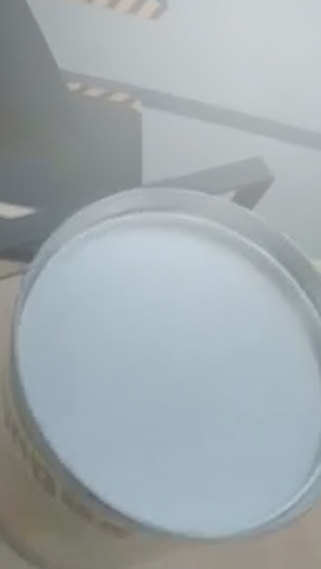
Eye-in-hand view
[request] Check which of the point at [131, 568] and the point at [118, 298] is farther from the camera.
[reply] The point at [131, 568]
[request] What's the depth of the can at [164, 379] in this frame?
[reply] ~11.3 centimetres
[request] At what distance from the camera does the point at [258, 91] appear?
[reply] ~197.1 centimetres
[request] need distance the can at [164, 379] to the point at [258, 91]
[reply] ~197.9 centimetres
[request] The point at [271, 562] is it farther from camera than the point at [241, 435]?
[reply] Yes
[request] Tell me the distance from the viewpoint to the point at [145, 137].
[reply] ~169.7 centimetres
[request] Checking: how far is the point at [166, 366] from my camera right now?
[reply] ~11.4 centimetres
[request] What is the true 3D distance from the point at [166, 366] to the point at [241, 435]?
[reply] ~1.9 centimetres
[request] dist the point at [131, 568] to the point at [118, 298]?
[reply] ~10.4 centimetres
